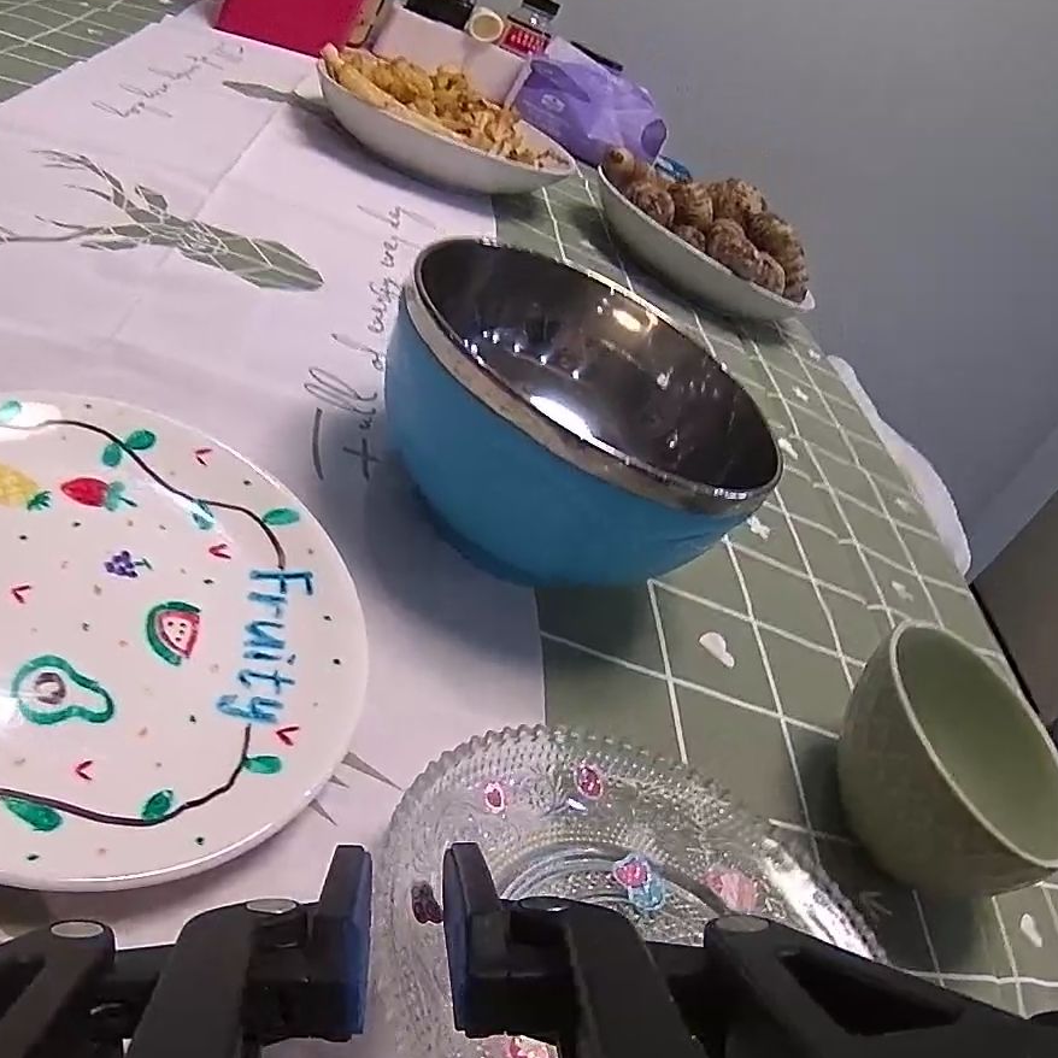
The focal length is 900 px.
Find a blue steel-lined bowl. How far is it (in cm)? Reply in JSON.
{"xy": [571, 438], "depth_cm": 20.9}
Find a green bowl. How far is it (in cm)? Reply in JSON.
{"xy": [953, 813], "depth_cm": 21.6}
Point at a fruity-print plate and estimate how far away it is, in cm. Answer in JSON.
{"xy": [56, 645], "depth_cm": 18.8}
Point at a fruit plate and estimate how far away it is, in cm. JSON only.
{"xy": [585, 818], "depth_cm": 19.6}
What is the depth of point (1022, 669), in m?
2.21
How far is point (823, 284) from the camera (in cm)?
104.1
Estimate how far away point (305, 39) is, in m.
0.64
